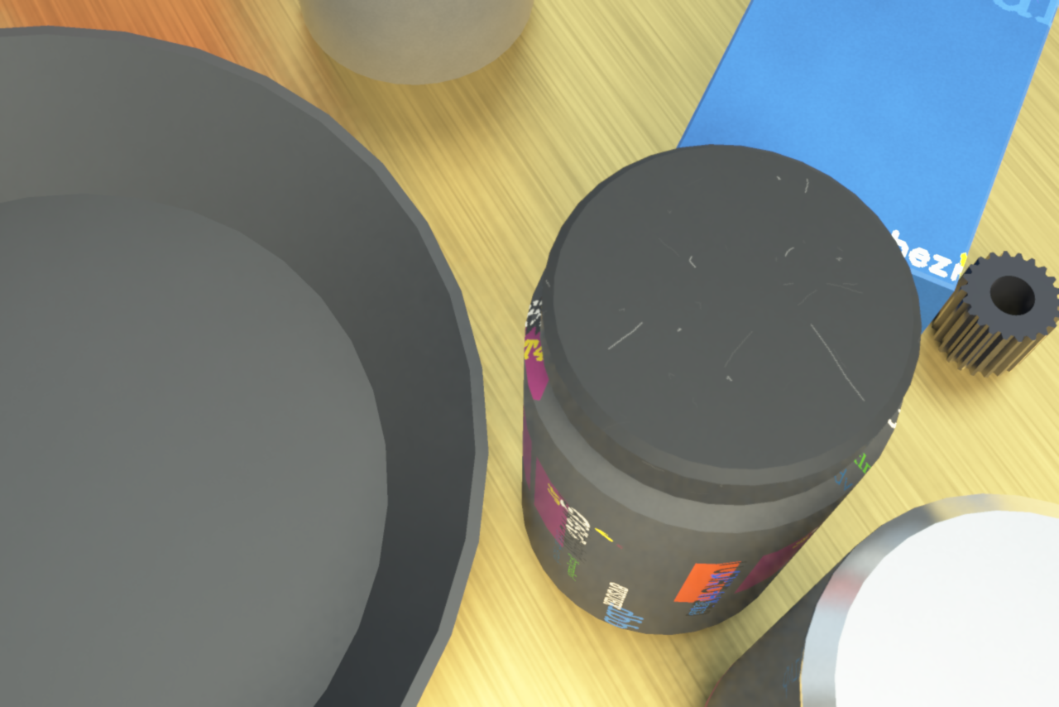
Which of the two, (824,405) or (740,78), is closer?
(824,405)

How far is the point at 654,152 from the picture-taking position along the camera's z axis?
13.78 inches

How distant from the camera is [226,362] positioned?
31.6 cm

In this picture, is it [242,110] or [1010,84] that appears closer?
[1010,84]

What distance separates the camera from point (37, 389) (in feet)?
1.02

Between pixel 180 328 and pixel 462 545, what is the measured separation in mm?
115

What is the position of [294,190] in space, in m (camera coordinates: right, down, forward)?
(-0.064, -0.044, 0.315)

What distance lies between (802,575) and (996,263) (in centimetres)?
9.8

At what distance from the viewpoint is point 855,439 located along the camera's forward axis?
186mm

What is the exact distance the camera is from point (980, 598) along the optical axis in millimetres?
173

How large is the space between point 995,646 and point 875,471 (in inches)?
5.58

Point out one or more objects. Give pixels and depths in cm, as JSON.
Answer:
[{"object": "jar", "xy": [706, 380], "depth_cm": 19.0}]

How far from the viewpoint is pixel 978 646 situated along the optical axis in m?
0.17

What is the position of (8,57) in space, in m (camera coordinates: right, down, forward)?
(-0.140, -0.080, 0.313)

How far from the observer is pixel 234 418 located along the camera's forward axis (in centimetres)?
30.9

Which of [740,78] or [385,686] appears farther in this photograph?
[740,78]

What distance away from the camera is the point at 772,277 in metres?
0.20

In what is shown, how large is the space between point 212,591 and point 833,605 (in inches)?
6.77
